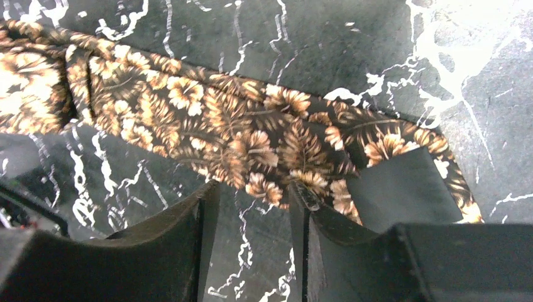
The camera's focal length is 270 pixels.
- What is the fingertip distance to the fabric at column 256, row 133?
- about 0.029 metres
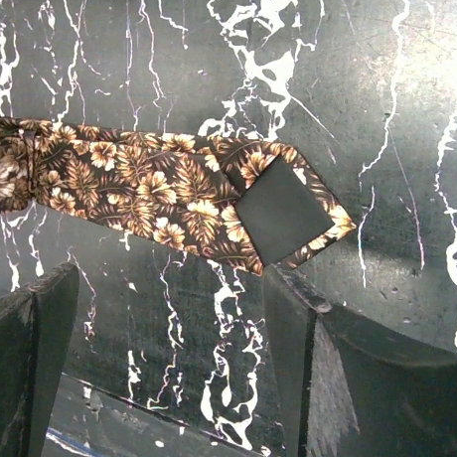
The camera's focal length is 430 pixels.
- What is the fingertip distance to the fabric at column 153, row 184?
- about 0.132 metres
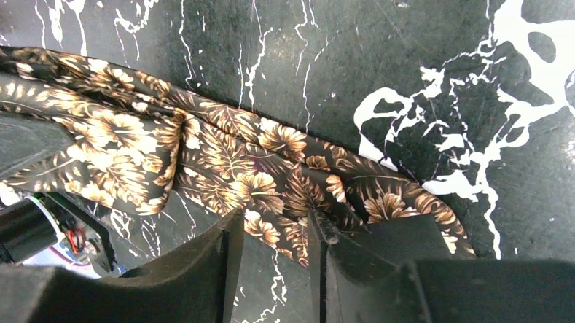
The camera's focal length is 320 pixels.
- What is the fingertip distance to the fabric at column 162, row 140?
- about 0.064 metres
